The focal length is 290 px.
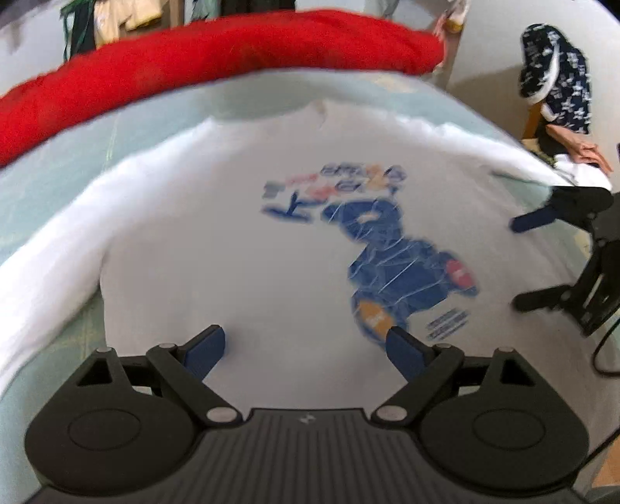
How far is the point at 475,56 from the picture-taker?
1244 mm

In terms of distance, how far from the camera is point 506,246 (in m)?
0.239

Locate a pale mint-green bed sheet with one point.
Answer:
[50,175]

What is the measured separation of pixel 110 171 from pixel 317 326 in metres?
0.288

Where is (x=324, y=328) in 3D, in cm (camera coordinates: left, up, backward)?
(-1.0, -4.4, -17.4)

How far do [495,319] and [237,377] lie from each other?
0.188 m

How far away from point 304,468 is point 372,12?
296.9cm

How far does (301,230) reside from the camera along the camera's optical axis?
0.740 ft

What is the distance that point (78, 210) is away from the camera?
0.743ft

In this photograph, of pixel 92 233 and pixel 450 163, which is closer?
pixel 92 233

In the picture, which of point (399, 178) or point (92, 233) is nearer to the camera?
point (92, 233)

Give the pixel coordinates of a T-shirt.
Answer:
[240,240]

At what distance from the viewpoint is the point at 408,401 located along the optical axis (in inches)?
2.51

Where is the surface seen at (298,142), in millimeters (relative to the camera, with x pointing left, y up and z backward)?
(11, 132, -316)

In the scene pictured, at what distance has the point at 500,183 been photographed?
32.9 cm

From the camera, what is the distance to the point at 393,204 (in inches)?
10.13

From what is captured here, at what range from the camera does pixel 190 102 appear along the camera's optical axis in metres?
0.413

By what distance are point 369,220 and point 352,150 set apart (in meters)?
0.119

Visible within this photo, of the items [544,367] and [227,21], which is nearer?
[544,367]
